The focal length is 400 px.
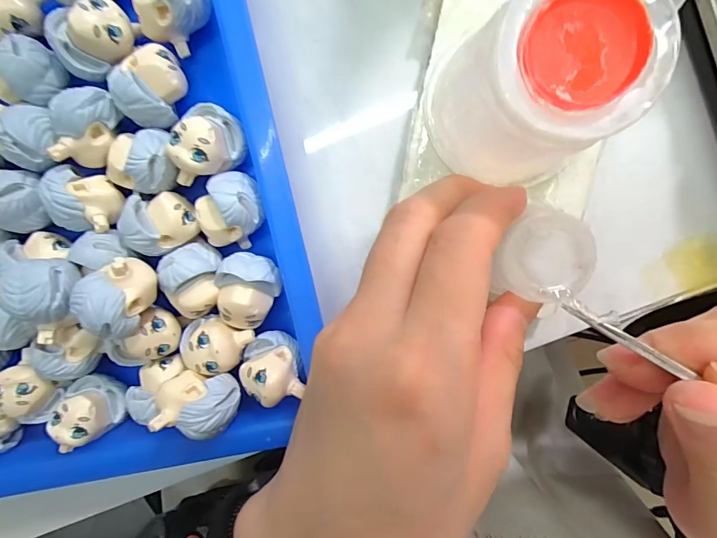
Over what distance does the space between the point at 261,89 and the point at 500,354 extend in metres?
0.115

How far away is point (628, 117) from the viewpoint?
0.295ft

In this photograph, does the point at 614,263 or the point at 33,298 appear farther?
the point at 614,263

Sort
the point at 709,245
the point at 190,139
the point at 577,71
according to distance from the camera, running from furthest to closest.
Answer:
the point at 709,245 > the point at 190,139 > the point at 577,71

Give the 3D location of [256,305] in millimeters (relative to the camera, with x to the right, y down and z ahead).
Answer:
(-37, 13, 149)

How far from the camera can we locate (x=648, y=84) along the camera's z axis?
89mm

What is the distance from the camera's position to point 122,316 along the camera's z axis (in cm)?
13.7

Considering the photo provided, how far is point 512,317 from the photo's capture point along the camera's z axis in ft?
0.414

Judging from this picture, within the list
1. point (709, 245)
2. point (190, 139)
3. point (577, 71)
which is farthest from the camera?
point (709, 245)

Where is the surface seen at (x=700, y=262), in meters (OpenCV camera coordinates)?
(0.137, -0.003, 0.160)

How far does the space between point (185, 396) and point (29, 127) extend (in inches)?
4.36

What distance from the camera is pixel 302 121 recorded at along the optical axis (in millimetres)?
157

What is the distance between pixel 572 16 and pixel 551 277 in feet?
0.226

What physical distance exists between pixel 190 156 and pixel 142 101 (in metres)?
0.026

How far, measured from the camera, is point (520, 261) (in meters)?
0.121

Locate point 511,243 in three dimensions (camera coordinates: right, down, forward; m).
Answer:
(0.046, -0.008, 0.121)

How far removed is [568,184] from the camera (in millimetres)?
149

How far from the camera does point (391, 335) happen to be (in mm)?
99

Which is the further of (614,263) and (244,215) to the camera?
(614,263)

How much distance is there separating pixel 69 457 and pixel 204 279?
91 mm

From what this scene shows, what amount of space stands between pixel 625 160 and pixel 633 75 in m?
0.079

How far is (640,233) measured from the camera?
160 millimetres
